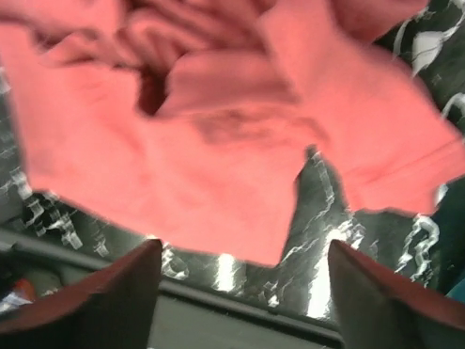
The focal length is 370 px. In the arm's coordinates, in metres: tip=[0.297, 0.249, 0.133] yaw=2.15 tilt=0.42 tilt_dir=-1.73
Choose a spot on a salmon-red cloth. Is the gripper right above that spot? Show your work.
Salmon-red cloth: pixel (172, 96)
Spot straight below the gripper: (292, 149)
Offset right in the image ≈ -0.064 m
Offset up in the image ≈ 0.034 m
Image right, in the arm's axes = (cos(yaw), sin(yaw)) = (cos(2.15), sin(2.15)) = (-0.547, 0.837)
Image up, in the arm's axes = (-sin(yaw), cos(yaw)) = (-0.837, -0.547)
Move = offset right × image right + offset up × image up = -0.064 × (-0.547, 0.837) + 0.034 × (-0.837, -0.547) = (0.007, -0.072) m
Goal = tip + move = (0.297, 0.249) + (0.007, -0.072) = (0.304, 0.177) m
Length of the move = √(0.007² + (-0.072)²) = 0.072 m
Lined up (within 0.02 m)? 0.072 ≥ 0.02, so no
